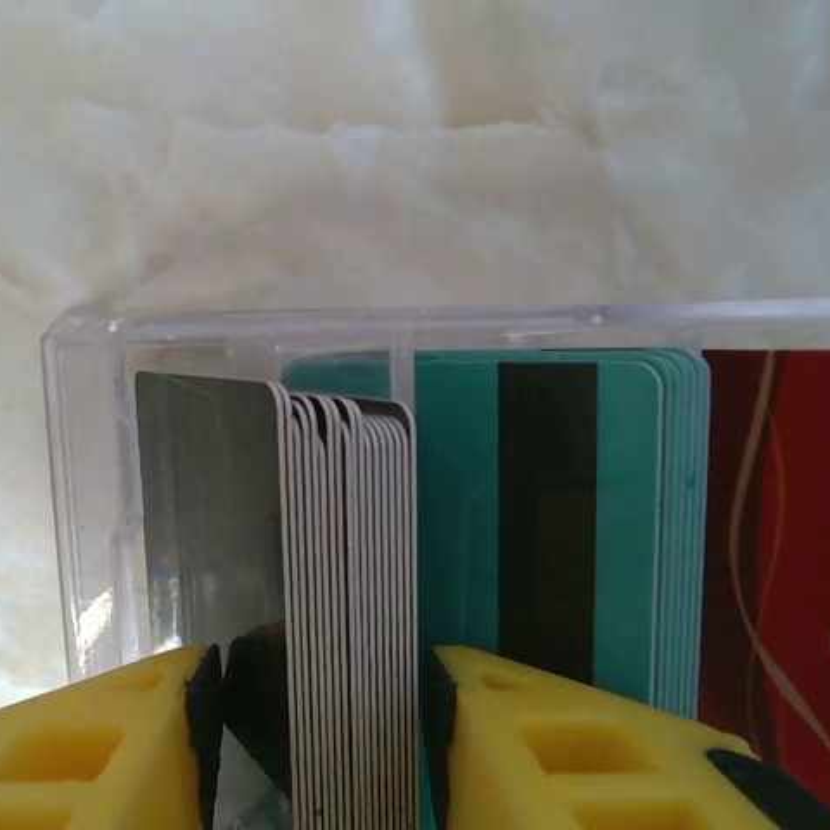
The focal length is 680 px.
Query: The arm nudges the red card at (787, 519) directly toward the grey credit cards at (346, 571). In which image direction does the red card at (787, 519) move, left or right?
Result: left
Query: A curtain drawn sideways across the camera's view hides the grey credit cards at (346, 571) sooner than the red card at (787, 519). Was it drawn from the left or right?
Result: left
